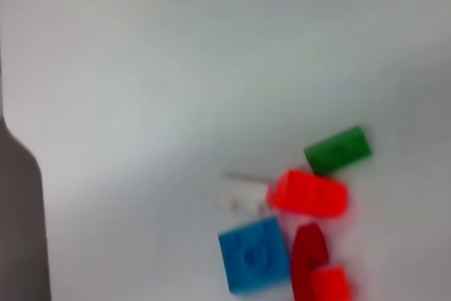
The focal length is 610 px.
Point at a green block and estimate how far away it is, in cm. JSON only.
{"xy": [333, 154], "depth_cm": 31.8}
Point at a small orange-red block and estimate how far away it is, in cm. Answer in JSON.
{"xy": [302, 192], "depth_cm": 30.6}
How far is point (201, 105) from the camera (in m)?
0.372
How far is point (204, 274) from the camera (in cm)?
31.9
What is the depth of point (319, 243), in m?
0.295
